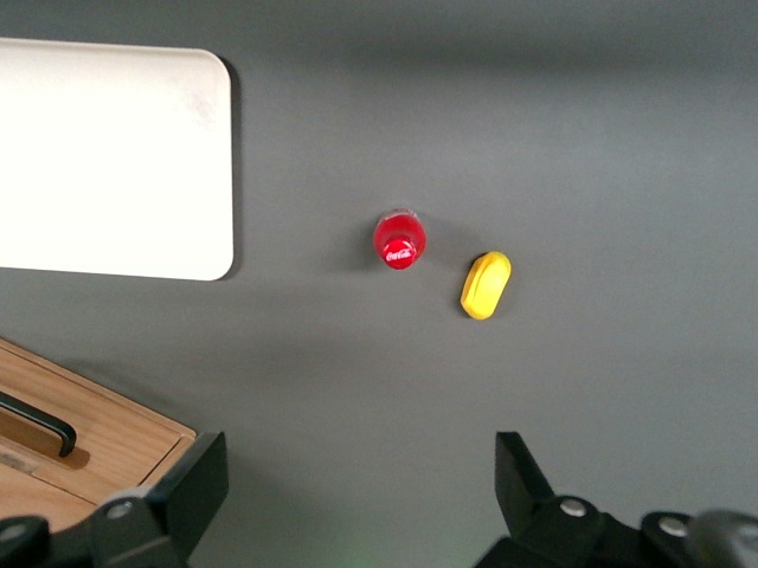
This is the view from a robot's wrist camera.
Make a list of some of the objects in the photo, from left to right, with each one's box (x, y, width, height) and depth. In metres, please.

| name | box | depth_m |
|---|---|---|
| wooden drawer box | [0, 340, 195, 191] | 0.542 |
| white tray | [0, 39, 233, 241] | 0.540 |
| red bottle | [373, 209, 53, 61] | 0.381 |
| yellow object | [461, 251, 51, 69] | 0.522 |

